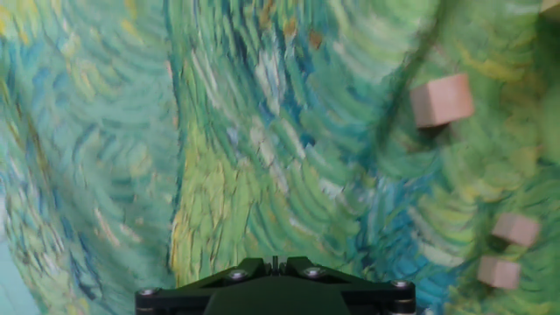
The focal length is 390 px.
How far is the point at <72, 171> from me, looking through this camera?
~11.0 inches.
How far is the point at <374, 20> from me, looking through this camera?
~12.2 inches.
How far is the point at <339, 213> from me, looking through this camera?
~12.1 inches.
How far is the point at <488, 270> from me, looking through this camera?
~12.4 inches.
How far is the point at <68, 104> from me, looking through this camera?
~11.0 inches.
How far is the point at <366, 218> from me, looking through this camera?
~12.3 inches.
